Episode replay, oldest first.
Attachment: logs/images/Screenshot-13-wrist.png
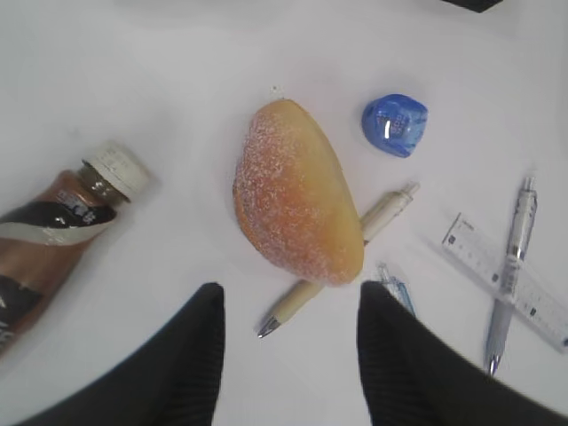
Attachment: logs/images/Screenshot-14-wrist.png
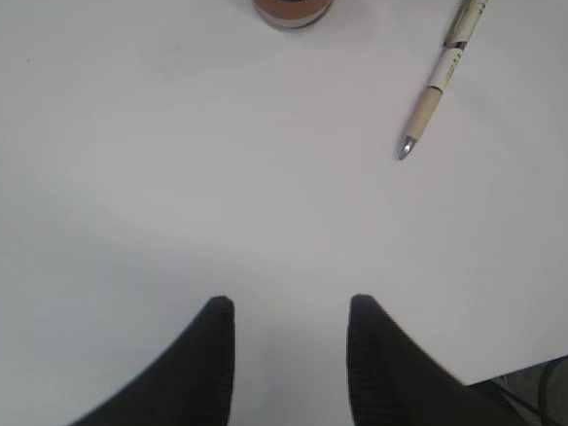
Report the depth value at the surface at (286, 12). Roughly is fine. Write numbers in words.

thirty centimetres

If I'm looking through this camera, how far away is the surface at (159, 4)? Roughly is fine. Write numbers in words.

thirty-one centimetres

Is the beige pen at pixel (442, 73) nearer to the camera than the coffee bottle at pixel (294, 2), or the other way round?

the coffee bottle

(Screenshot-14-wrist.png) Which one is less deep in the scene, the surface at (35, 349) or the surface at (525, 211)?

the surface at (35, 349)

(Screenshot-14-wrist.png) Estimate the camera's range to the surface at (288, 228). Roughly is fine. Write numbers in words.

thirty-two centimetres

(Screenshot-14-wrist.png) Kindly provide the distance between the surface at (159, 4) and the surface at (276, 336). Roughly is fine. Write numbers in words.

twenty-three centimetres

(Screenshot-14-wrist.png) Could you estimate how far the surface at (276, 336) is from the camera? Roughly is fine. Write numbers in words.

thirty-one centimetres

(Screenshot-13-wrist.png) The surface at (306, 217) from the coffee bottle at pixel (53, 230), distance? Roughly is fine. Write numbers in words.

twelve centimetres

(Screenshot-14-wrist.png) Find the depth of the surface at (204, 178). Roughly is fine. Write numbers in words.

thirty-one centimetres

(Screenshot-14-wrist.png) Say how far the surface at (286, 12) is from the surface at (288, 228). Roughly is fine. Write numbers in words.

fourteen centimetres

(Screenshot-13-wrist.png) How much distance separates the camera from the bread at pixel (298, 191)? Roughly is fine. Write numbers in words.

twenty-two centimetres

